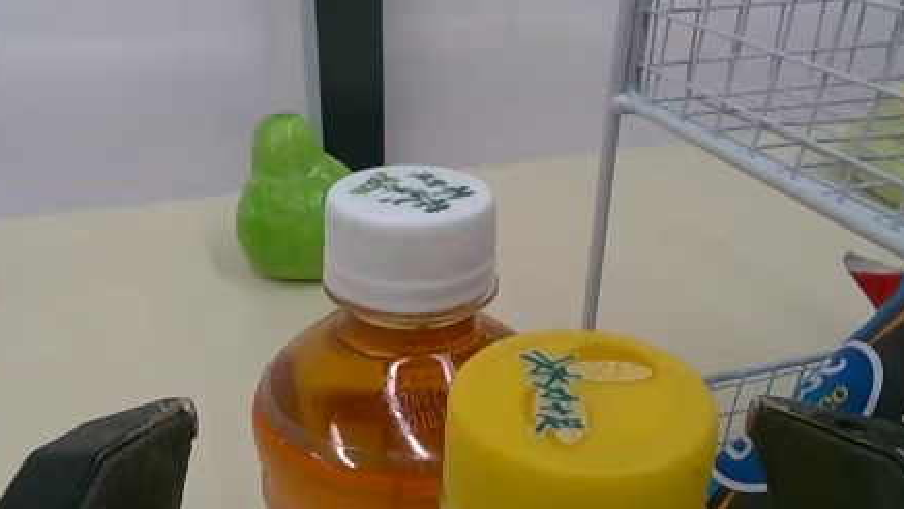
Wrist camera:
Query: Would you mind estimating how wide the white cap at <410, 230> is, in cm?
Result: Somewhere near 2.8 centimeters.
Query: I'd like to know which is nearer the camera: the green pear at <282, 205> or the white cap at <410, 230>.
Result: The white cap, by the look of it.
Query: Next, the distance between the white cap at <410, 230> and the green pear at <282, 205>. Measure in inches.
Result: Just about 12.1 inches.
